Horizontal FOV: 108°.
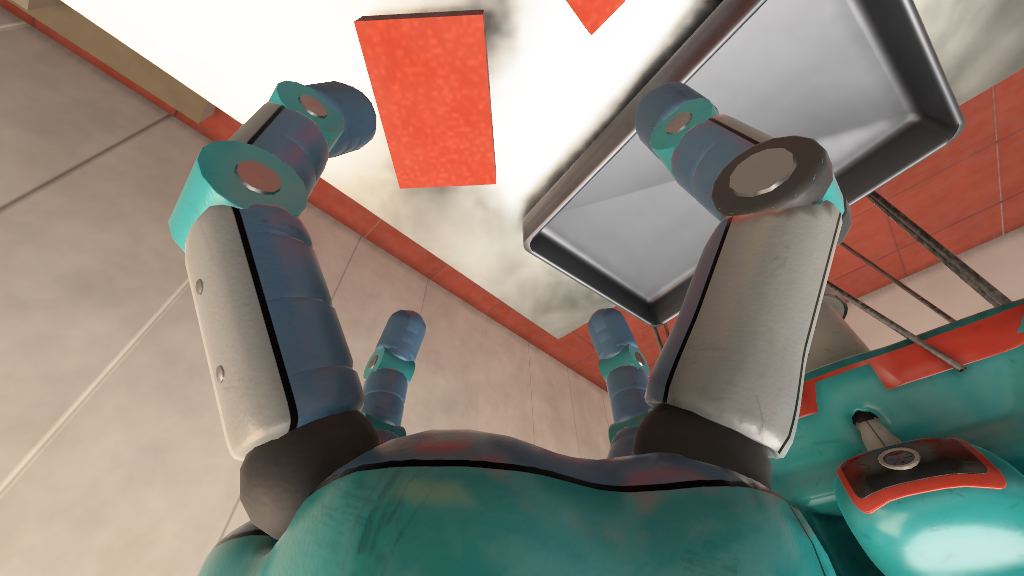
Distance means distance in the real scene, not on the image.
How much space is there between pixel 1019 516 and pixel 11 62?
66.93 inches

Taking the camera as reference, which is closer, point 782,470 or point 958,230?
point 782,470

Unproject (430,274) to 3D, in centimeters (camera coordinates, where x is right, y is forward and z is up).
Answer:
(-32.8, 150.0, 5.4)

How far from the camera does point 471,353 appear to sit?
1465mm

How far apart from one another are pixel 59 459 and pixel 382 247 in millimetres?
941

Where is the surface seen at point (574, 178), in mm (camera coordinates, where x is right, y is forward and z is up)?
(44, 262, 77)

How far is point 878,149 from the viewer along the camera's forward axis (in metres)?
0.27

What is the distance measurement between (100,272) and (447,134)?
3.126ft

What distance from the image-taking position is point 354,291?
1207mm

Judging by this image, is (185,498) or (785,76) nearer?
(785,76)

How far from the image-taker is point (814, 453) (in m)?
0.36

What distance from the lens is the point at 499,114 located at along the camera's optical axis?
0.25 meters

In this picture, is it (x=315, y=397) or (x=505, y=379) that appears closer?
(x=315, y=397)

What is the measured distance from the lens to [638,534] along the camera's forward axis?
0.109 feet

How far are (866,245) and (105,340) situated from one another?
227.4cm

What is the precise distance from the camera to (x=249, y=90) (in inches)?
9.48

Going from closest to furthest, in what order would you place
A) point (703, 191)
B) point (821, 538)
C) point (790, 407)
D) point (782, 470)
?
point (790, 407) < point (703, 191) < point (821, 538) < point (782, 470)

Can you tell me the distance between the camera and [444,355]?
1351mm

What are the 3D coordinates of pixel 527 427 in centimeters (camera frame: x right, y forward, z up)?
(6.1, 147.6, -55.2)

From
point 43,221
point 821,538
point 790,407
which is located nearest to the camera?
point 790,407

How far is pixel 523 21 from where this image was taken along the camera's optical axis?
218mm

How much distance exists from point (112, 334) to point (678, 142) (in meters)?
1.04

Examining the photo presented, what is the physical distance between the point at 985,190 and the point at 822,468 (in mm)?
1694
